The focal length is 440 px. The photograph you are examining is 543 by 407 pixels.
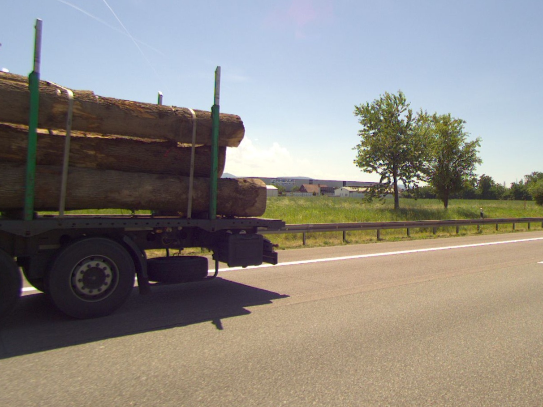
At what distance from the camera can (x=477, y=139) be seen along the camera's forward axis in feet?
101

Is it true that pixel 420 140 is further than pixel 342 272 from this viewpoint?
Yes

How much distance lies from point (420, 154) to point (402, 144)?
182 cm

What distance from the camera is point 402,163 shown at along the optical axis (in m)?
28.2

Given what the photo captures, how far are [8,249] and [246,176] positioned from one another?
11.4ft

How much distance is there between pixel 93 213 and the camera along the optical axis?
7204 mm

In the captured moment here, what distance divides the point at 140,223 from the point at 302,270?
4.22 meters

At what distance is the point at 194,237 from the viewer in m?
7.32

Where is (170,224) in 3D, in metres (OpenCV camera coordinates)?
(-1.55, 0.32, 7.18)

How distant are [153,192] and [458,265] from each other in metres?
7.25

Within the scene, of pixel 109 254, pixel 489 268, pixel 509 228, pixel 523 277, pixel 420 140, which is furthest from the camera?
pixel 420 140

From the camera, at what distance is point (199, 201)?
7.00 metres

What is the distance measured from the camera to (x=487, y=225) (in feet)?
86.6

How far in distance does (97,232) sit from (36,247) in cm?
97

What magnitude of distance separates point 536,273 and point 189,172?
7337mm

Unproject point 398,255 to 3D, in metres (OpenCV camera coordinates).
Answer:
(3.59, 1.41, 12.26)

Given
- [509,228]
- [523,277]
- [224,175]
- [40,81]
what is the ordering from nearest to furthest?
[40,81] < [224,175] < [523,277] < [509,228]

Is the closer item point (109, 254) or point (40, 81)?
point (109, 254)

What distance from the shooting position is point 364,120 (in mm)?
27950

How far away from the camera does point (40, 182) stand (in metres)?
5.74

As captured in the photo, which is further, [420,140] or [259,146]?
[420,140]

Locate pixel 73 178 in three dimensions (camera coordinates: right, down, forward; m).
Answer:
(-2.48, -0.30, 5.97)

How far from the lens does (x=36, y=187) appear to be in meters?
5.74
